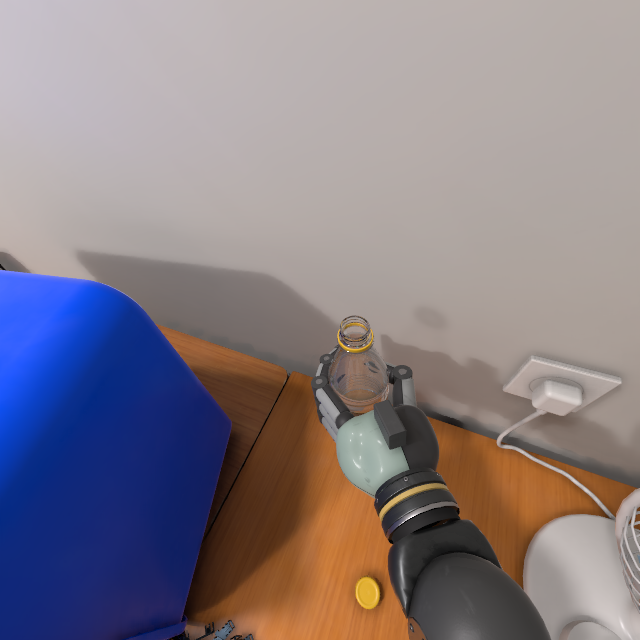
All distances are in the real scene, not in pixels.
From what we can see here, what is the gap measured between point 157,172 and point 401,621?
2.008 feet

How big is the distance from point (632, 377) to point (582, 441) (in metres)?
0.174

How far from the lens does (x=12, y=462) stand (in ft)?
0.593

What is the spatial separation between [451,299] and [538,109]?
0.175 metres

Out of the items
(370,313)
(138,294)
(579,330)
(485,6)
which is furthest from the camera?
(138,294)

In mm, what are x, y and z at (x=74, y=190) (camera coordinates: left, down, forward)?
(366, -193, 444)

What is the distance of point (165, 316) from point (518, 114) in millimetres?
713

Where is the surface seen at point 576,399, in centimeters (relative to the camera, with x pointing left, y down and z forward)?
(-27.6, 8.6, 32.0)

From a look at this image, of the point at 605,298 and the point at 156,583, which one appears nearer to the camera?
the point at 605,298

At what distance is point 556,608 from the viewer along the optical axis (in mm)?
342

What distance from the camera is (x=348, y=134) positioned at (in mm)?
234

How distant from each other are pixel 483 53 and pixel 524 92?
3.4 cm

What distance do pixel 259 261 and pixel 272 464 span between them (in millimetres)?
325

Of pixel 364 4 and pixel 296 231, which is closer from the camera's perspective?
pixel 364 4

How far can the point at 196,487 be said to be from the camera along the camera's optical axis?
1.255 feet

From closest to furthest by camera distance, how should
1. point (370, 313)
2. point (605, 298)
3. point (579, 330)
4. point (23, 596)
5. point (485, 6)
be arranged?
1. point (485, 6)
2. point (23, 596)
3. point (605, 298)
4. point (579, 330)
5. point (370, 313)

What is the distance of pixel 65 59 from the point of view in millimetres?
282

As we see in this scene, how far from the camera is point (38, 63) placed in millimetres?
297

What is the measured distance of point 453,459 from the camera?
1.528 feet

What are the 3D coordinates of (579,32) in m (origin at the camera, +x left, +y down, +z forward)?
(-0.133, -0.148, 0.153)

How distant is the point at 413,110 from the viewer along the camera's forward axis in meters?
0.206

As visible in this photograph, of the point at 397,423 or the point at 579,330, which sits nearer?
the point at 397,423

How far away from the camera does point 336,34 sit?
0.191m
